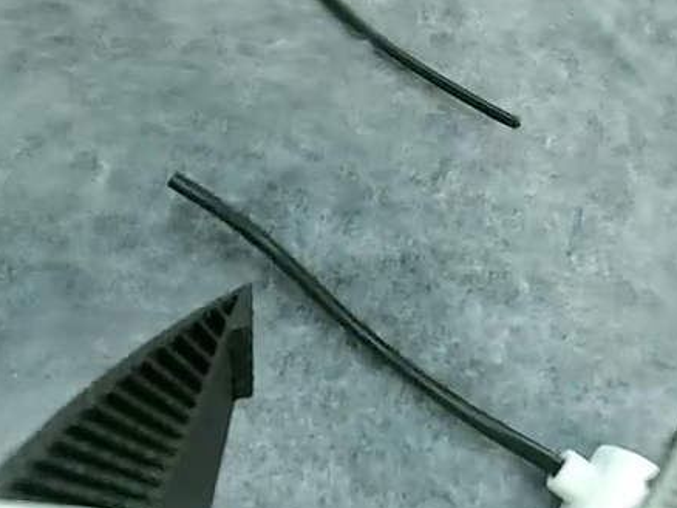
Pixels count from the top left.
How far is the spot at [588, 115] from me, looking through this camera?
About 210 mm.
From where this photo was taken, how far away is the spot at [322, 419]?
About 194 mm.
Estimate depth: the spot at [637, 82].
About 212 mm.
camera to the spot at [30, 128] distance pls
About 197 mm.
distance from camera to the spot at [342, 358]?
About 196 mm.
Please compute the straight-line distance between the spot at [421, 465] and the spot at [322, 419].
About 29 mm.
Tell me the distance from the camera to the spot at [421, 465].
About 195 mm.
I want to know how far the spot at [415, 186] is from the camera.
About 203 mm.
